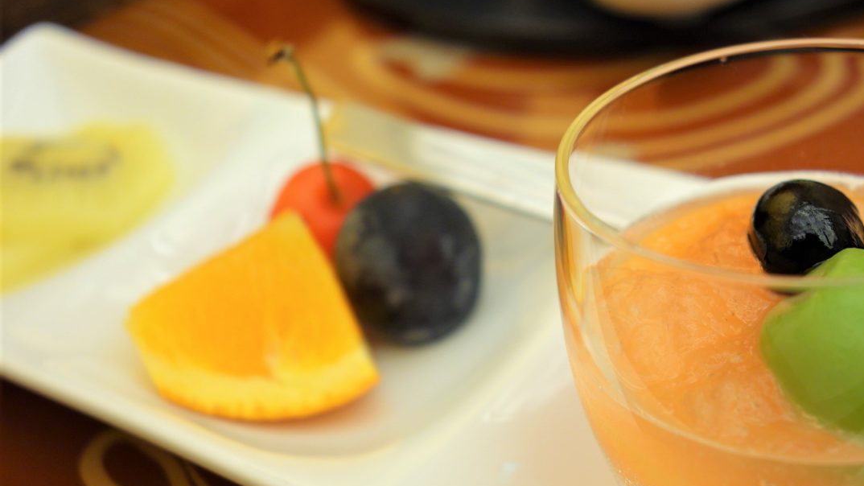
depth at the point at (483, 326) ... 321 millimetres
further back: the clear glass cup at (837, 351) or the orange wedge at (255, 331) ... the orange wedge
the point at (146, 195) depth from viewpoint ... 365 millimetres
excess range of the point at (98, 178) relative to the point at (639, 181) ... 59 millimetres
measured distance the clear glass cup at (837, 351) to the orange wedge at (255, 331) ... 130 millimetres
